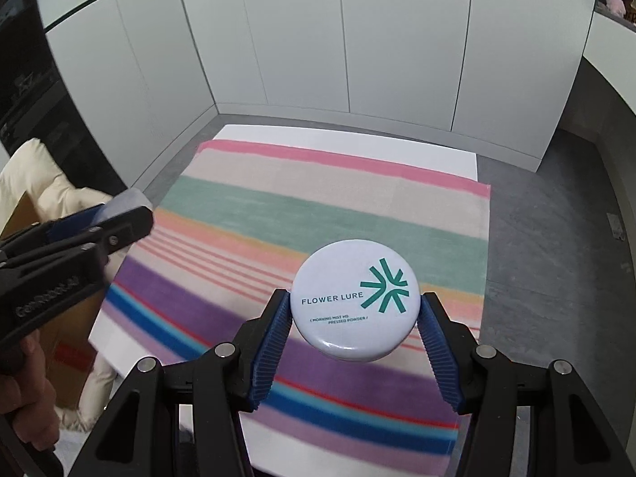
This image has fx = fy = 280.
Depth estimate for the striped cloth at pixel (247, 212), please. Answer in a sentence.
The striped cloth at pixel (247, 212) is at a depth of 40.1 cm.

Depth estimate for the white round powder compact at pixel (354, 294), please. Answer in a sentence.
The white round powder compact at pixel (354, 294) is at a depth of 11.2 cm.

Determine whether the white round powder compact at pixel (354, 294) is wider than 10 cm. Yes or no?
no

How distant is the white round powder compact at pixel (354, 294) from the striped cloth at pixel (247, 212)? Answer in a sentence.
Measured in 3D, the distance from the striped cloth at pixel (247, 212) to the white round powder compact at pixel (354, 294) is 33.4 cm.

